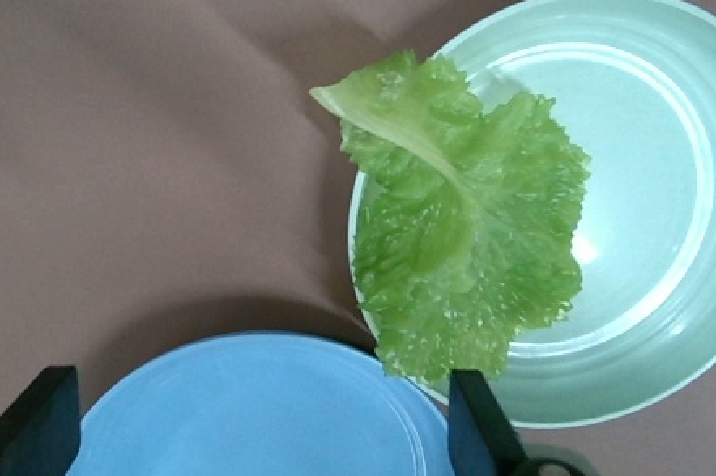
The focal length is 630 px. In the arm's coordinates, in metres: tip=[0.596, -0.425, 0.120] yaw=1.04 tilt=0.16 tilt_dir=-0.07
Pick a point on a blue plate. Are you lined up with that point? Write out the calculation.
Blue plate: at (245, 439)
Where the gripper would land: (260, 241)
Offset right in the image ≈ -0.010 m
Offset up in the image ≈ -0.093 m
Image right, in the arm's axes = (cos(yaw), sin(yaw)) = (cos(1.04), sin(1.04)) = (0.506, 0.862)
Image up, in the arm's axes = (-sin(yaw), cos(yaw)) = (-0.862, 0.506)
Move = offset right × image right + offset up × image up = -0.010 × (0.506, 0.862) + (-0.093) × (-0.862, 0.506) = (0.075, -0.056) m
New position = tip + move = (0.596, -0.425) + (0.075, -0.056) = (0.671, -0.481) m
Distance to move = √(0.075² + (-0.056)²) = 0.094 m
Lined up (within 0.02 m)? 0.094 ≥ 0.02, so no
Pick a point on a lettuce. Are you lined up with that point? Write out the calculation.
Lettuce: at (465, 264)
Where the gripper would land: (260, 241)
Offset right in the image ≈ 0.080 m
Offset up in the image ≈ 0.003 m
Image right, in the arm's axes = (cos(yaw), sin(yaw)) = (cos(1.04), sin(1.04)) = (0.506, 0.862)
Image up, in the arm's axes = (-sin(yaw), cos(yaw)) = (-0.862, 0.506)
Move = offset right × image right + offset up × image up = 0.080 × (0.506, 0.862) + 0.003 × (-0.862, 0.506) = (0.038, 0.070) m
New position = tip + move = (0.596, -0.425) + (0.038, 0.070) = (0.634, -0.355) m
Distance to move = √(0.038² + 0.070²) = 0.080 m
Lined up (within 0.02 m)? 0.080 ≥ 0.02, so no
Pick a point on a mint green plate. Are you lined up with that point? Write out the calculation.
Mint green plate: at (681, 115)
Where the gripper would land: (260, 241)
Offset right in the image ≈ 0.190 m
Offset up in the image ≈ 0.054 m
Image right, in the arm's axes = (cos(yaw), sin(yaw)) = (cos(1.04), sin(1.04)) = (0.506, 0.862)
Image up, in the arm's axes = (-sin(yaw), cos(yaw)) = (-0.862, 0.506)
Move = offset right × image right + offset up × image up = 0.190 × (0.506, 0.862) + 0.054 × (-0.862, 0.506) = (0.050, 0.191) m
New position = tip + move = (0.596, -0.425) + (0.050, 0.191) = (0.646, -0.234) m
Distance to move = √(0.050² + 0.191²) = 0.197 m
Lined up (within 0.02 m)? 0.197 ≥ 0.02, so no
